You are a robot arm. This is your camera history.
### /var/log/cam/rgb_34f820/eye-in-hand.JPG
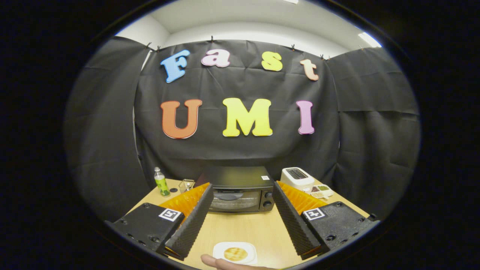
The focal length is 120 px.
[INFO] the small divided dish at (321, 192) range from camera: 52.3 cm
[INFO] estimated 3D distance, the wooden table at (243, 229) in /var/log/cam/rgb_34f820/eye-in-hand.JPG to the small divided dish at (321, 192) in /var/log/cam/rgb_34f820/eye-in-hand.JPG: 47.0 cm
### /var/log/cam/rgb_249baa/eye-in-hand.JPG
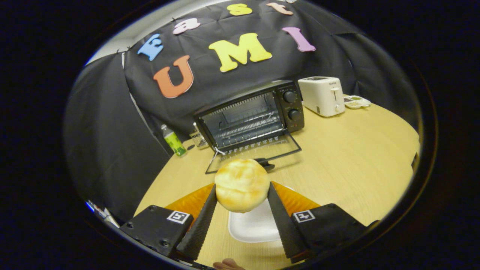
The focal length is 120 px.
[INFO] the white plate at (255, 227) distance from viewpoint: 15.9 cm
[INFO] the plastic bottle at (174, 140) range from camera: 52.9 cm
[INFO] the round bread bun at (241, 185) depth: 11.7 cm
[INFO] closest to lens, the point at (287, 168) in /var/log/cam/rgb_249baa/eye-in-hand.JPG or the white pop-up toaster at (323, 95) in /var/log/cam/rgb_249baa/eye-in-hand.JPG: the point at (287, 168) in /var/log/cam/rgb_249baa/eye-in-hand.JPG
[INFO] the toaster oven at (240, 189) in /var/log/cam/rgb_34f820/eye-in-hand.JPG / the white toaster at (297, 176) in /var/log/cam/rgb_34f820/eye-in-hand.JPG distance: 30.0 cm
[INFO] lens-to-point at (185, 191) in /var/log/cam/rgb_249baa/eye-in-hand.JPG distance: 32.3 cm
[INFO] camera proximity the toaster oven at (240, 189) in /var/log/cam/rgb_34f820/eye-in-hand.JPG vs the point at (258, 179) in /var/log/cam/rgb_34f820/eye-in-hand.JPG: the toaster oven at (240, 189) in /var/log/cam/rgb_34f820/eye-in-hand.JPG
